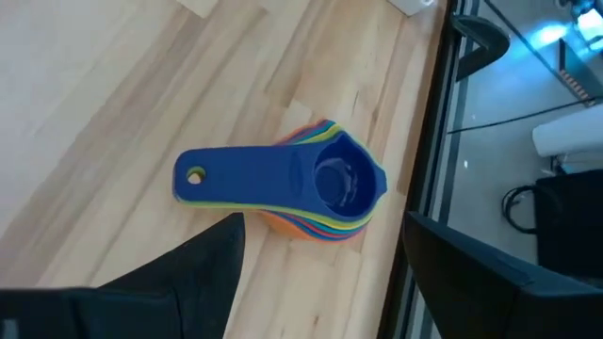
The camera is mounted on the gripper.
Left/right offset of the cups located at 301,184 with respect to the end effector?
left by 8 mm
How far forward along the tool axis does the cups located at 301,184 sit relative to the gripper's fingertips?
71 mm
